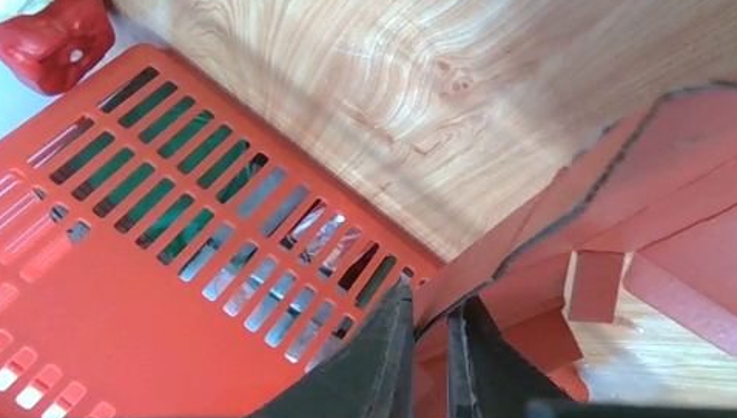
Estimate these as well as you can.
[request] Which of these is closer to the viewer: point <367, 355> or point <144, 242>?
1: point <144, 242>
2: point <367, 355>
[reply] 2
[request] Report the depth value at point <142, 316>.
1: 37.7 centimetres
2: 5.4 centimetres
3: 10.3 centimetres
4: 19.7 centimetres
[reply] 1
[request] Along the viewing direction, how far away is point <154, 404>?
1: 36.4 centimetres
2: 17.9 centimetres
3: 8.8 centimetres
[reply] 1
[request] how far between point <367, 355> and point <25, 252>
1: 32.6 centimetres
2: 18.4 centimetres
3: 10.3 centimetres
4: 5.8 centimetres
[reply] 1
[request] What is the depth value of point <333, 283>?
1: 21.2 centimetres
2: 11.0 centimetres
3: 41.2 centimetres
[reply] 3
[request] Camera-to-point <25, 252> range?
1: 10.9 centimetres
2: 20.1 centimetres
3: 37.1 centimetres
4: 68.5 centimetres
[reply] 3
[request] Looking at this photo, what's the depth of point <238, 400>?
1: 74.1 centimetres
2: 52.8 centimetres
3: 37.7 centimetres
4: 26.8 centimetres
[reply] 3
